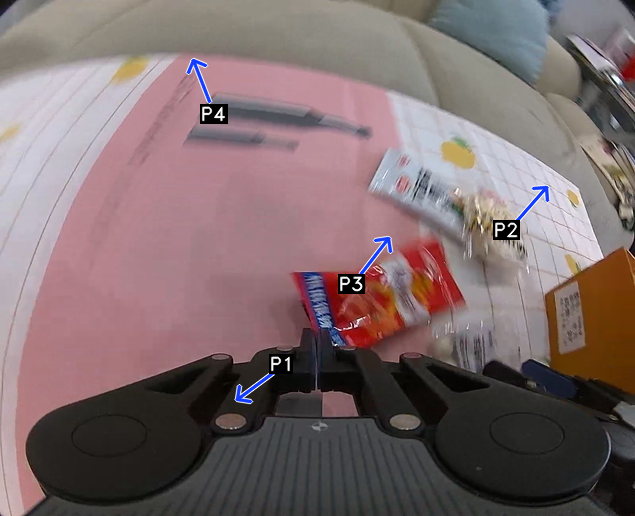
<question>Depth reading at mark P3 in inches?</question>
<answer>9.2</answer>
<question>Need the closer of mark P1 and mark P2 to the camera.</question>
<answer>mark P1</answer>
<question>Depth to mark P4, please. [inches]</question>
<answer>11.3</answer>
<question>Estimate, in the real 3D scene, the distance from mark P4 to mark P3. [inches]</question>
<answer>12.9</answer>
